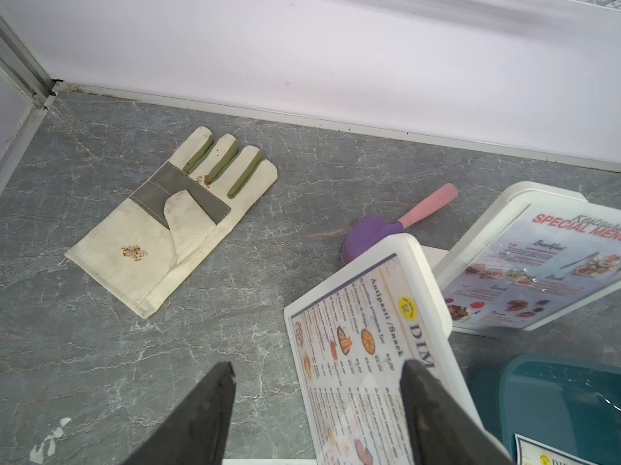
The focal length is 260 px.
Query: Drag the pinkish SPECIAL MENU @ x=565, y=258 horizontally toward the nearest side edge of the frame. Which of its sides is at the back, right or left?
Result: left
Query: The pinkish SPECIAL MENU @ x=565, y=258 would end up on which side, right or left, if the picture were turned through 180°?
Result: left
